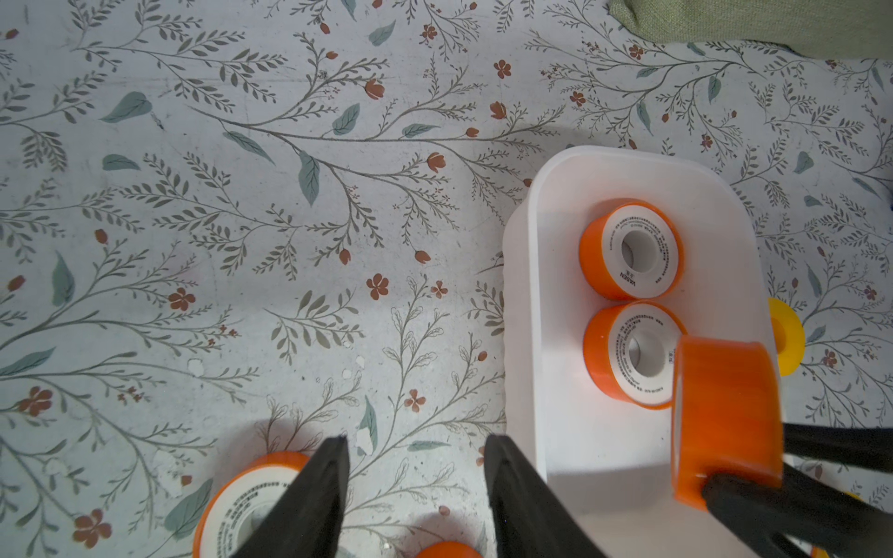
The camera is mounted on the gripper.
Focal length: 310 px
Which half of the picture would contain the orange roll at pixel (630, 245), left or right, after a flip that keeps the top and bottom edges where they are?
left
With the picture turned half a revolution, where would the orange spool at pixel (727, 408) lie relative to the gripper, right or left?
left
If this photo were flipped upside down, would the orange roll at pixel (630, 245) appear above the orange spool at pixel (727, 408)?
no
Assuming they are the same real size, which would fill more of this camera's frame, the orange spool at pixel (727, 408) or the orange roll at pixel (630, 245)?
the orange spool
